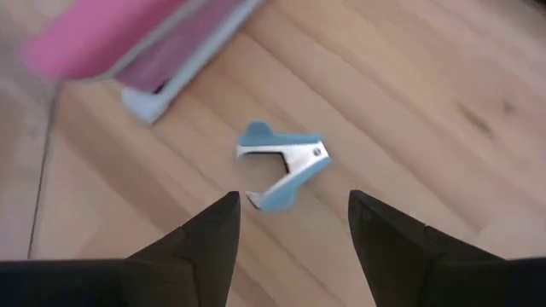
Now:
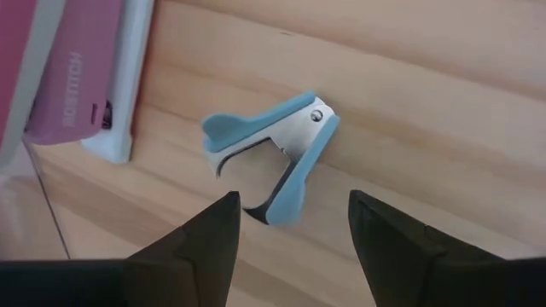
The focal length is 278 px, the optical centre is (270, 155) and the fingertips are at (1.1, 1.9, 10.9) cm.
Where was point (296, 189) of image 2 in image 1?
[288, 192]
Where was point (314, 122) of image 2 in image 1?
[313, 155]
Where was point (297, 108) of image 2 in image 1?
[306, 141]
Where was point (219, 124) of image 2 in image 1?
[257, 128]
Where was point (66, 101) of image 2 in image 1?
[151, 62]
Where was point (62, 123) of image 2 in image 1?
[139, 74]
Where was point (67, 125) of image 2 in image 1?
[142, 78]
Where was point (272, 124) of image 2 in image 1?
[287, 145]
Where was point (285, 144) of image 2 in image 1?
[290, 161]
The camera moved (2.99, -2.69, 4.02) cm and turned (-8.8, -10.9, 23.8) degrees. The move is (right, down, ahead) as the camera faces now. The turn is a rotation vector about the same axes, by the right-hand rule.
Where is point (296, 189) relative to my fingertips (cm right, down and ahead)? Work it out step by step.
Same point in image 1: (288, 192)
Lens distortion: small
Without the rotation = (288, 192) rotated by (8.8, 10.9, -23.8) degrees = (346, 129)
Disparity in y = 129 - 189 = -60 px
Pixels from centre = 129 - 155 = -26 px
Depth = (focal length · move down - pixels from centre · move ahead) / disparity = (278 · (-2.69) - (-26) · 4.02) / (-60) = (-747.82 - (-104.52)) / (-60) = -643.3 / (-60) = 10.7 cm
Right of the camera = (x - centre x) · depth / focal length = (296 - 270) · 10.7 / 278 = 1.0 cm
Down from the camera = (y - centre y) · depth / focal length = (189 - 155) · 10.7 / 278 = 1.3 cm
From the fingertips = (right, down, depth) - fingertips = (1.0, 1.3, 10.7) - (1.1, 1.9, 10.9) = (-0.1, -0.6, -0.2) cm
Between the fingers? yes
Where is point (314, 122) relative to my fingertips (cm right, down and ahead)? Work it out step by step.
Same point in image 1: (313, 155)
Lens distortion: small
Without the rotation = (313, 155) rotated by (8.8, 10.9, -23.8) degrees = (356, 82)
Disparity in x = 356 - 314 = 42 px
Pixels from centre = 356 - 270 = 86 px
Depth = (focal length · move right - pixels from centre · move ahead) / disparity = (278 · 2.99 - 86 · 4.02) / 42 = (831.22 - 345.72) / 42 = 485.5 / 42 = 11.6 cm
Right of the camera = (x - centre x) · depth / focal length = (314 - 270) · 11.6 / 278 = 1.8 cm
Down from the camera = (y - centre y) · depth / focal length = (122 - 155) · 11.6 / 278 = -1.4 cm
From the fingertips = (right, down, depth) - fingertips = (1.8, -1.4, 11.6) - (1.1, 1.9, 10.9) = (0.7, -3.3, 0.7) cm
Between the fingers? no
